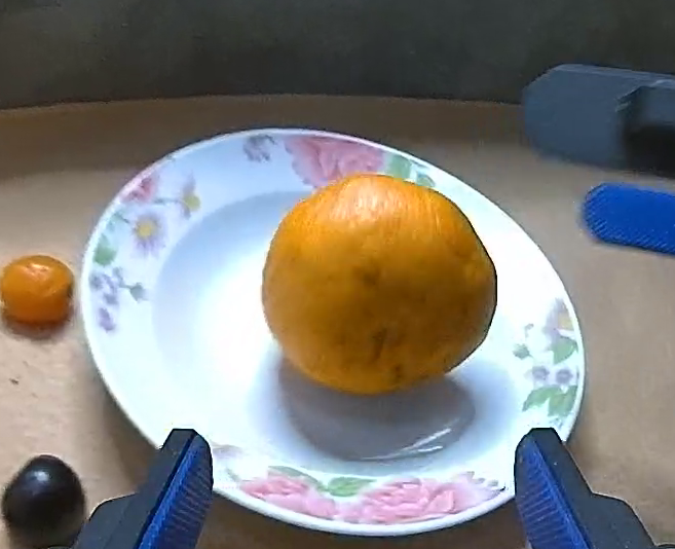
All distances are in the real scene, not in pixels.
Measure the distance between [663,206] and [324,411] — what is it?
0.125 metres

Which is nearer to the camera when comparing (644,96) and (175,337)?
(644,96)

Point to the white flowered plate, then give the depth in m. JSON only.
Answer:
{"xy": [173, 315], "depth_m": 0.211}

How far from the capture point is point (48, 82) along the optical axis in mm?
249

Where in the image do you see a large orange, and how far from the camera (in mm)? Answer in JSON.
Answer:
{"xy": [378, 281], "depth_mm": 174}

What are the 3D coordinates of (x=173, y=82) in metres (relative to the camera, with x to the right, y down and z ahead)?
(-0.077, -0.089, 0.279)

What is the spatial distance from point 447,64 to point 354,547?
264mm

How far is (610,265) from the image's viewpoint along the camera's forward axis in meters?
0.308

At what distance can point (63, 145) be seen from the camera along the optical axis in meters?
0.261

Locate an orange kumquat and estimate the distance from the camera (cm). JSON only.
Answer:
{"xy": [36, 291], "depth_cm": 19.9}

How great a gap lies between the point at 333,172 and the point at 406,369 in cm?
11.4

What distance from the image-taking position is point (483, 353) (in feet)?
0.765

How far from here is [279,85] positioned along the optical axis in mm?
309

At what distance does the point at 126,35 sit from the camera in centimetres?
24.9

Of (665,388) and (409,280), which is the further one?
(665,388)

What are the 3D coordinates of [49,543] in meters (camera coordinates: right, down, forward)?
(-0.080, 0.074, 0.151)

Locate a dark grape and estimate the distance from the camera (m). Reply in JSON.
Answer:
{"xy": [41, 491], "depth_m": 0.149}

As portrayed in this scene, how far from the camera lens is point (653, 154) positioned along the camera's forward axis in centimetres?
9.9

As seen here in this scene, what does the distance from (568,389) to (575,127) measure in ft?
0.401

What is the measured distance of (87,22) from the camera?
23.5cm

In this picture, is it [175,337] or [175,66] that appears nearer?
[175,337]
